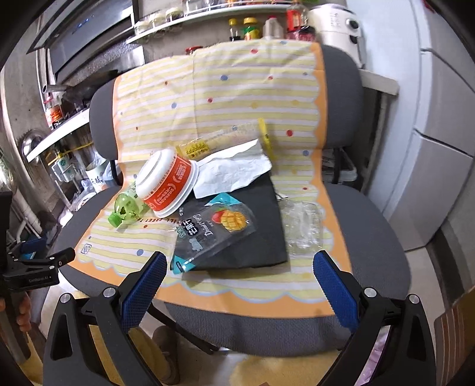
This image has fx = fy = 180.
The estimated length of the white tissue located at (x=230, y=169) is 145 mm.
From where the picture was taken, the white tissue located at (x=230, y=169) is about 345 mm away.
